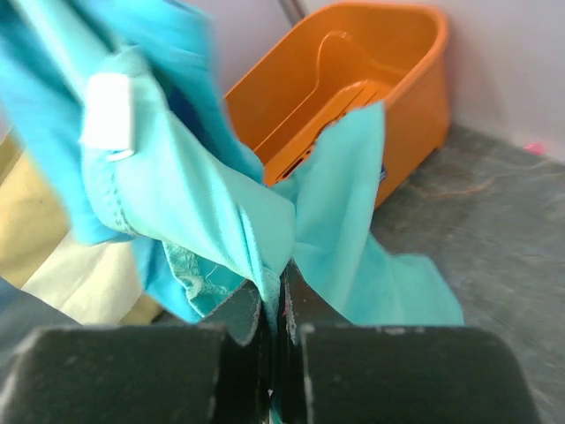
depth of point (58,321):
48.1 centimetres
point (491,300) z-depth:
36.4 centimetres
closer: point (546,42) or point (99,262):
point (546,42)
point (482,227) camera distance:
40.7 centimetres
